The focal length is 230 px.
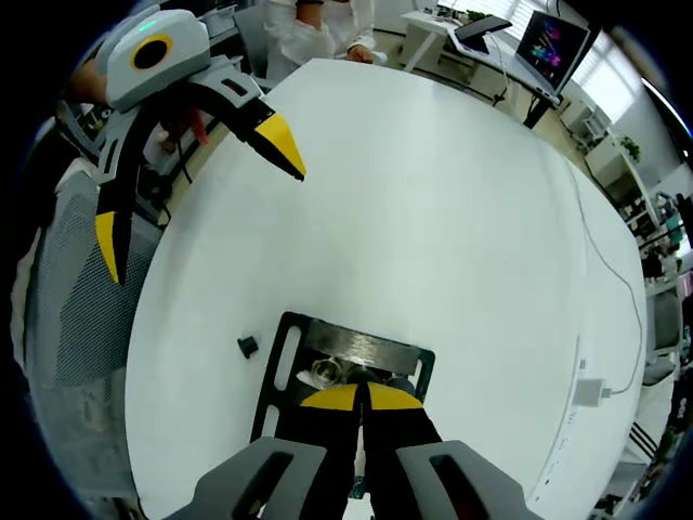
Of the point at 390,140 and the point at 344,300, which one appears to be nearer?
the point at 344,300

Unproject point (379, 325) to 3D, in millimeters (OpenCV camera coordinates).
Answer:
(20, 43, 191)

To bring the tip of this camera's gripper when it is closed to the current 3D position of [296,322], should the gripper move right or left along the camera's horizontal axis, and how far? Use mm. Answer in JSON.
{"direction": "left", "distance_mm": 53}

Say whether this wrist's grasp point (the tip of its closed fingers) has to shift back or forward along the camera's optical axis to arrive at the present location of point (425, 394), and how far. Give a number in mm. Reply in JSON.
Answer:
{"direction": "forward", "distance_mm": 45}

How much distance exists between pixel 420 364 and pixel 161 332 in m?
0.254

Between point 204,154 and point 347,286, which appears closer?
point 347,286

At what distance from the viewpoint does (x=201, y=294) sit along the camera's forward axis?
0.603ft

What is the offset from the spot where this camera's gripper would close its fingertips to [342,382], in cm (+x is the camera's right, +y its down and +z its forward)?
(-1.2, 0.6, 0.7)

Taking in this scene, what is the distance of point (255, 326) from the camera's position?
0.181 metres

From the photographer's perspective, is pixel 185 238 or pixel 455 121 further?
pixel 455 121

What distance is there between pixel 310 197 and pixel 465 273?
0.571 ft

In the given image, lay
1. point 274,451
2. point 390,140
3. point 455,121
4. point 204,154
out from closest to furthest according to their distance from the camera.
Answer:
point 274,451, point 390,140, point 455,121, point 204,154

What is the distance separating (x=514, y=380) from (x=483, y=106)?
495 millimetres

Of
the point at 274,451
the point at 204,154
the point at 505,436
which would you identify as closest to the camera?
the point at 274,451

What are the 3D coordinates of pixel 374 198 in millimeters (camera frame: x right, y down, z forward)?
(18, -78, 227)

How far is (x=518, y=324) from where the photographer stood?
0.668 ft

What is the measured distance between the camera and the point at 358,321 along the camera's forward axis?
0.627 ft

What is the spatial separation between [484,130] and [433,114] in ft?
0.324

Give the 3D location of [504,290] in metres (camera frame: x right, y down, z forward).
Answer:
(0.160, 0.018, 0.213)

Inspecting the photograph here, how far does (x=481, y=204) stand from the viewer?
242mm

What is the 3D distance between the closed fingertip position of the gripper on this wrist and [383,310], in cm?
7.9

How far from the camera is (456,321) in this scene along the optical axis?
7.82 inches

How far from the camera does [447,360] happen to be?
188mm

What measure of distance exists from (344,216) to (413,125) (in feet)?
0.625

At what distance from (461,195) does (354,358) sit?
0.717 ft

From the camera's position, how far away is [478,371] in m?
0.187

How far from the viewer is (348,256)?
0.207 m
